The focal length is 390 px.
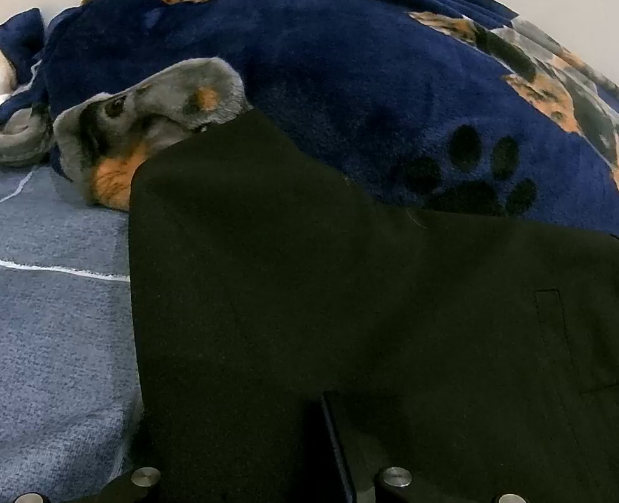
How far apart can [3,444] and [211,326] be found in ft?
0.261

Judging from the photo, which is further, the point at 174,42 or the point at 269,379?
the point at 174,42

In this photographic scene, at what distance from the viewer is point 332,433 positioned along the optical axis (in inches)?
3.68

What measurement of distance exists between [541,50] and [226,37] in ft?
0.871

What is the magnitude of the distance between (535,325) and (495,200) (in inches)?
2.69

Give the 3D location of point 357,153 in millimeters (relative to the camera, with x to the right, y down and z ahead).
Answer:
(23, -46, 179)

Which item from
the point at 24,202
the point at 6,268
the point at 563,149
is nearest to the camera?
the point at 6,268

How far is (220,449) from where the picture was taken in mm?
95

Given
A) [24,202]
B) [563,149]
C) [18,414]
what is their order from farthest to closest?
[563,149], [24,202], [18,414]

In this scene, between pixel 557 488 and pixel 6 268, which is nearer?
pixel 557 488

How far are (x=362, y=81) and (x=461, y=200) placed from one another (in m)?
0.077

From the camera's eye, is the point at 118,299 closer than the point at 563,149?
Yes

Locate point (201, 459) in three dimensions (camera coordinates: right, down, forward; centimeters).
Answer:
(-2.8, 5.5, 9.1)

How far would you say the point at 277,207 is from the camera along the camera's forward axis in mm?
151

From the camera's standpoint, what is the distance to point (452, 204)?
19.4cm

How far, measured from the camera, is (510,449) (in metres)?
0.120

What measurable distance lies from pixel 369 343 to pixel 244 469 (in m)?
0.064

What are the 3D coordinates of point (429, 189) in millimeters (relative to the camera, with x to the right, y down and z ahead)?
(60, -32, 189)

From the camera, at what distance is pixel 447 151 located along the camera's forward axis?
18.1 cm

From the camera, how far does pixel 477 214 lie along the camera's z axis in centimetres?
19.7

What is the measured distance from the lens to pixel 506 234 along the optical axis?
0.601 feet

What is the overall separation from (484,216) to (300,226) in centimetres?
9.9

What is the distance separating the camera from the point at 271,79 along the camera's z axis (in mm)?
169
